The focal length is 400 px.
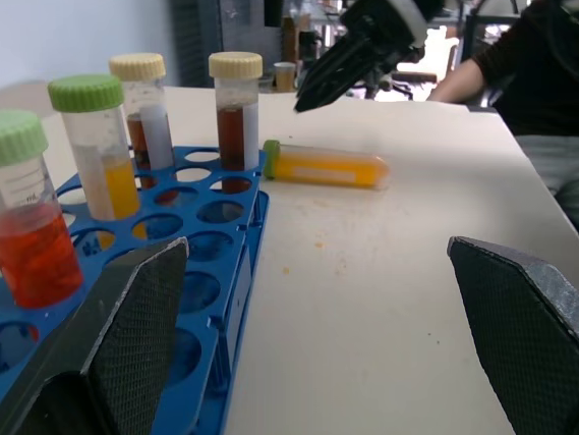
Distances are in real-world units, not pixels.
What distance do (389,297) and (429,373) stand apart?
0.053 meters

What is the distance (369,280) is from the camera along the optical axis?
0.246 meters

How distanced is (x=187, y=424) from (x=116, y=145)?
0.477ft

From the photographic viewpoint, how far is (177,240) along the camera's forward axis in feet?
0.299

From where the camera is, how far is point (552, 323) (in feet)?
0.214

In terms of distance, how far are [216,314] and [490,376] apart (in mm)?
103

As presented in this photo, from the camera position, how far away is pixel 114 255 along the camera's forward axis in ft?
0.634

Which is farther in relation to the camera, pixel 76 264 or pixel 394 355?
pixel 394 355

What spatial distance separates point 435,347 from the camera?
0.656 ft

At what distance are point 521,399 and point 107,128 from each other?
0.653ft

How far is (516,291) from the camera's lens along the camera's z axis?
0.074 m

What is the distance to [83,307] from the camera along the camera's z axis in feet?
0.210

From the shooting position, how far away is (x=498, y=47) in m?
0.950

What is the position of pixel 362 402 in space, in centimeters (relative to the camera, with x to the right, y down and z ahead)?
(3.2, 8.0, 17.4)

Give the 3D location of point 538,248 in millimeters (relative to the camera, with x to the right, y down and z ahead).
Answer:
(174, 21, 282)

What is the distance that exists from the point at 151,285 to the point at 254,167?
21.1 cm

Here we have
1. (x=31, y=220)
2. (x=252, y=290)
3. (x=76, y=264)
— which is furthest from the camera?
(x=252, y=290)

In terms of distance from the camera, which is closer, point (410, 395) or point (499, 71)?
point (410, 395)

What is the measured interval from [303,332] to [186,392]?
0.296ft

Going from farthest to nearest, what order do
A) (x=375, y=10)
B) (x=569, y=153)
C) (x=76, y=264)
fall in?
1. (x=569, y=153)
2. (x=375, y=10)
3. (x=76, y=264)

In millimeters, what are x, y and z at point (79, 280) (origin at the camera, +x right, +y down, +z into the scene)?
(-92, 28, 173)

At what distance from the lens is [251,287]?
0.776ft
